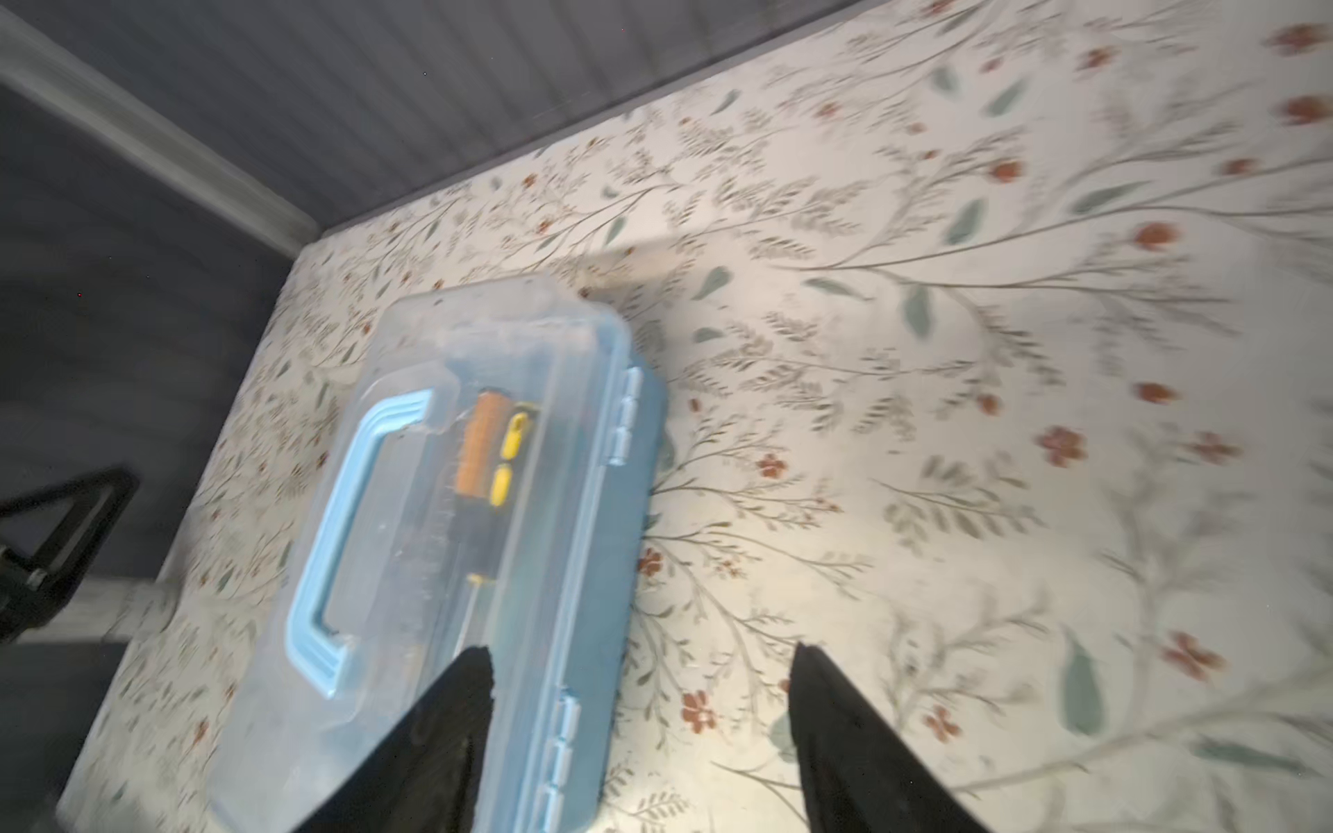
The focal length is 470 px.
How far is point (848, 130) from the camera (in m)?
0.321
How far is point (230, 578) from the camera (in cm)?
50.8
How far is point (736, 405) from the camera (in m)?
0.291
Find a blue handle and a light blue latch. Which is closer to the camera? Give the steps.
Blue handle: at (316, 649), depth ≈ 20.9 cm
Light blue latch: at (627, 409), depth ≈ 24.6 cm
Comparison: 20.9 < 24.6
Closer: blue handle
